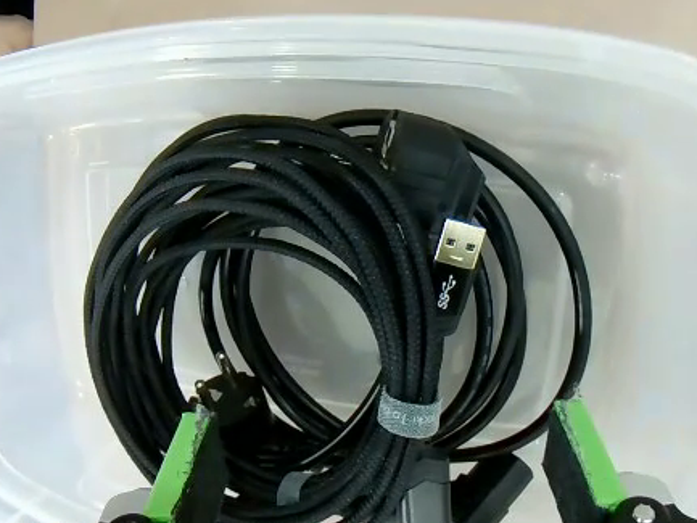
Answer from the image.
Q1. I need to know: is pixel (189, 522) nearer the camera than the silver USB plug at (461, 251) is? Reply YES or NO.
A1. YES

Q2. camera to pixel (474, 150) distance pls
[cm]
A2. 21 cm

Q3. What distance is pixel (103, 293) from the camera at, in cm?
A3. 21 cm

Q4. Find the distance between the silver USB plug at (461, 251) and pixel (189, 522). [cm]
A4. 12 cm

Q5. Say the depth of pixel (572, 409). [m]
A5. 0.13 m

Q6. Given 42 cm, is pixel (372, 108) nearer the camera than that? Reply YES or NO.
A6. YES

